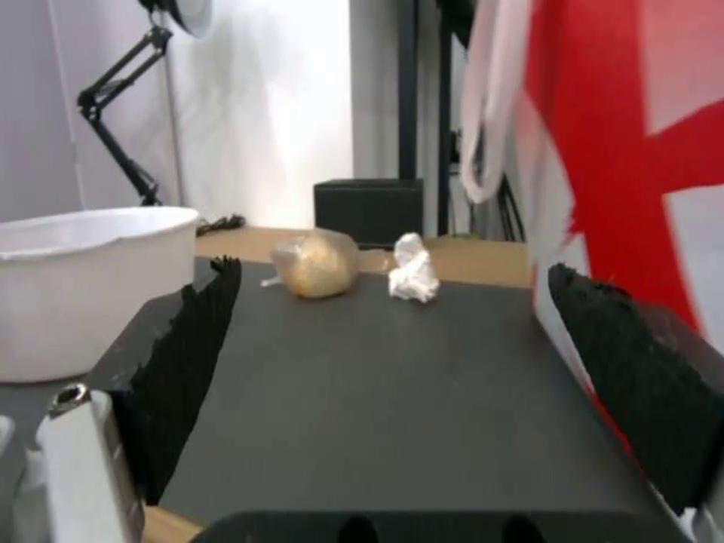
1. What's the camera depth reading for the spot at pixel (411,425) (mm)?
The camera is 277 millimetres from the spot at pixel (411,425).
2. Figure out whether the spot at pixel (602,143) or the spot at pixel (190,151) is nearer the camera.
It's the spot at pixel (602,143).
3. Which object has the greater depth, the spot at pixel (400,218) or the spot at pixel (701,498)?
My answer is the spot at pixel (400,218).
4. In three-dimensional space, how far apart are the spot at pixel (190,151) and the spot at pixel (250,264) (mm)?
Around 565 millimetres, point to point.
5. Check if the spot at pixel (702,107) is closer to camera than the spot at pixel (250,264). (Y/N)
Y
